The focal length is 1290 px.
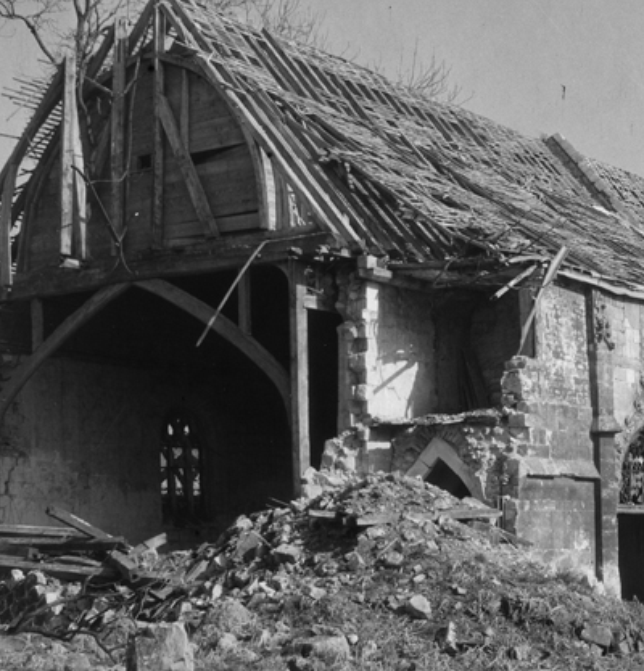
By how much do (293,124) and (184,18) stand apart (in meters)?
2.43

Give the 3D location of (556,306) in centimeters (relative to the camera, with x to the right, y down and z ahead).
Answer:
(306, -38, 1685)

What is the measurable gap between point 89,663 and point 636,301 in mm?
10836

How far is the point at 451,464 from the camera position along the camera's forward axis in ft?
51.4

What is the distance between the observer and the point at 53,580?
13.4 meters

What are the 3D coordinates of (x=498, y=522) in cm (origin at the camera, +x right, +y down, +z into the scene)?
(208, 220, 1515)

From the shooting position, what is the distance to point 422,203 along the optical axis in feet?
55.8

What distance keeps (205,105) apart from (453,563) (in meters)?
8.22

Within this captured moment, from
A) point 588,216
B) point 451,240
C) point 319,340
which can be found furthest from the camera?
point 588,216

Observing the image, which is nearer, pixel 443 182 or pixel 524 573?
pixel 524 573

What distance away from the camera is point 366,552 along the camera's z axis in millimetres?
12671

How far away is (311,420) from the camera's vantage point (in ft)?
63.9

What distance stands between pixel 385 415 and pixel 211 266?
10.0 feet

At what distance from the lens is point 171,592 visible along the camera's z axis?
40.8 ft

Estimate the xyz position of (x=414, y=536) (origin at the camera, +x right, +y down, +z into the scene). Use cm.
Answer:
(94, 203, 1300)

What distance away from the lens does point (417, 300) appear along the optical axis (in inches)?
666

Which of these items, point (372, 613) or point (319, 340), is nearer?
point (372, 613)

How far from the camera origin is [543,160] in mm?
26193

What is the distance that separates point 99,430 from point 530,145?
36.9ft

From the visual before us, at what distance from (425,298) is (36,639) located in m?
7.25

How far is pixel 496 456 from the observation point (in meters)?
15.4

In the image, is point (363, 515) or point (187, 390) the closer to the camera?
point (363, 515)

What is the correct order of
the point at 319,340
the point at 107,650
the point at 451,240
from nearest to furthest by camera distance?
the point at 107,650
the point at 451,240
the point at 319,340
